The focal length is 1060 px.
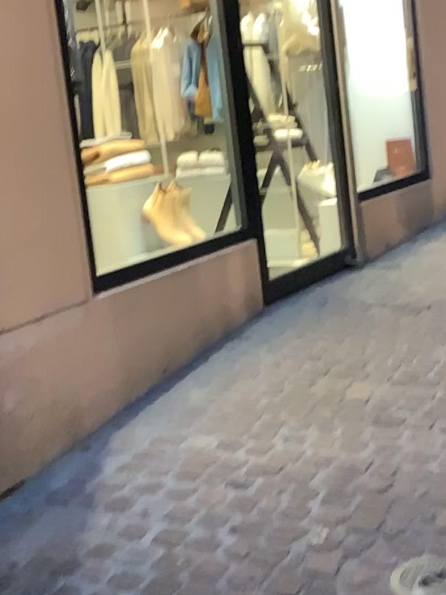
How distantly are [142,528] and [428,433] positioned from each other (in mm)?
940

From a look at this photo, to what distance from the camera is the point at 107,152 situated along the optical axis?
178 inches

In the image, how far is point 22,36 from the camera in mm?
3334

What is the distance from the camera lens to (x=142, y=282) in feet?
13.0

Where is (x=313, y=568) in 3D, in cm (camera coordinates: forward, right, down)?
(260, 22, 65)

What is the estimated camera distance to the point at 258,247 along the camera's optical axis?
15.4ft

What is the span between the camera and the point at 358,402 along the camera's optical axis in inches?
141

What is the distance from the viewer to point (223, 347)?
426 centimetres

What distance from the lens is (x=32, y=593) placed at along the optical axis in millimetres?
2663

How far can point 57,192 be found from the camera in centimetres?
347

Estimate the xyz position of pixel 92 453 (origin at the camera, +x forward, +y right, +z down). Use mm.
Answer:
(3439, -415, 493)

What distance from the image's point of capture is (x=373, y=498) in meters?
2.91

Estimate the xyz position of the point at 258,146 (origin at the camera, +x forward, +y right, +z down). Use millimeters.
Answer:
(4736, 158, -678)
